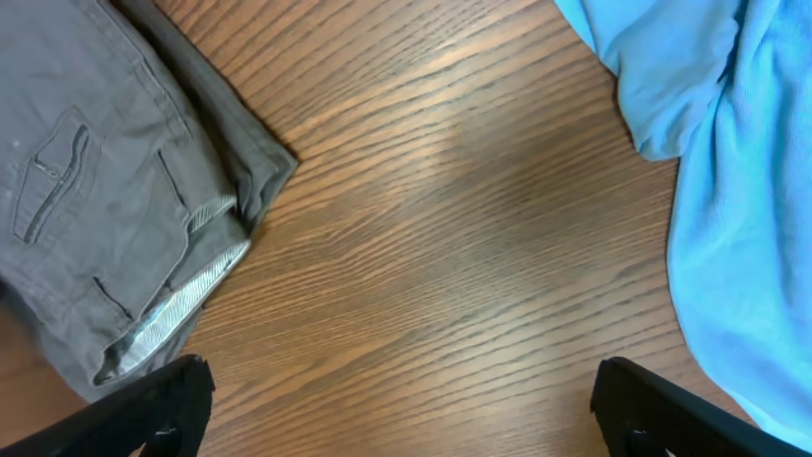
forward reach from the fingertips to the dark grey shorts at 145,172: 8.7 inches
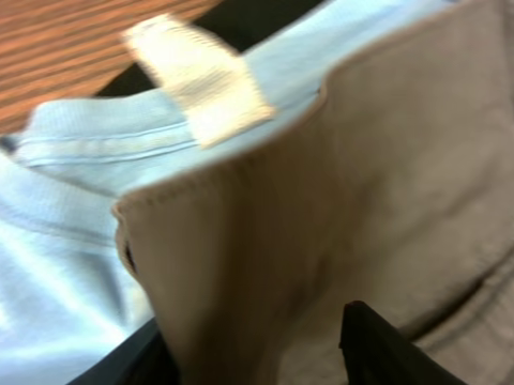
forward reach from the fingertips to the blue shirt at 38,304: 0.5 inches
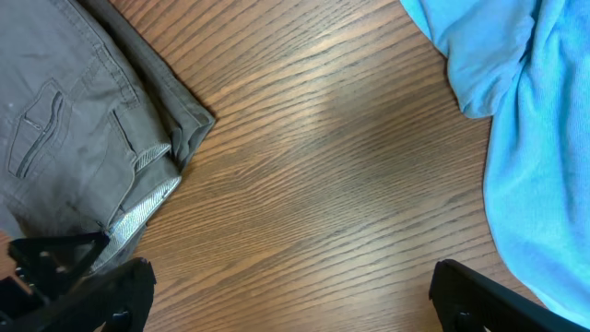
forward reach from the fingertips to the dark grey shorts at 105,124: 8.8 inches
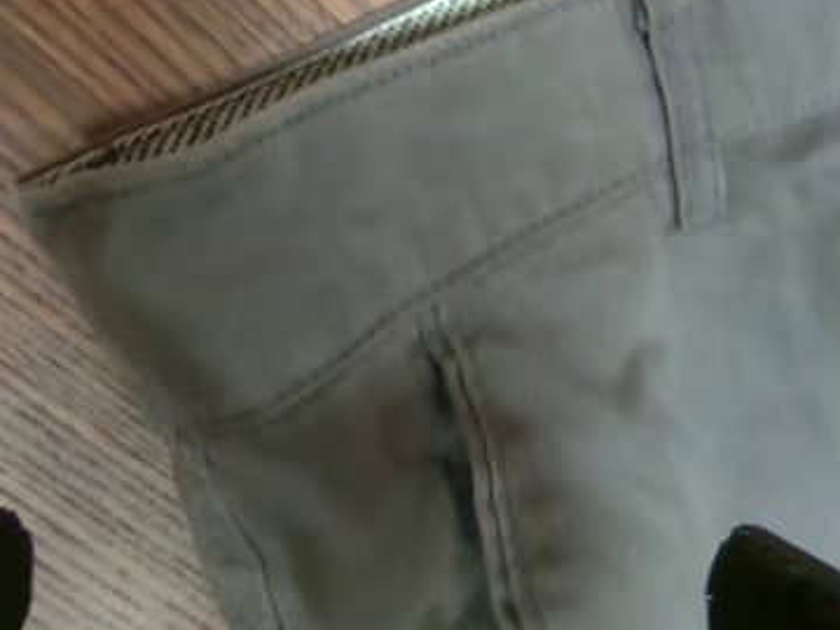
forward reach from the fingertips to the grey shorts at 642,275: 2.6 inches
